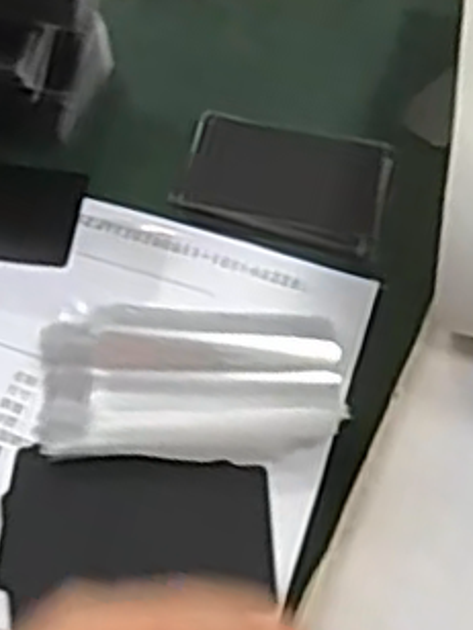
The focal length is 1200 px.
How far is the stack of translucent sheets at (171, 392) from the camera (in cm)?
46.4
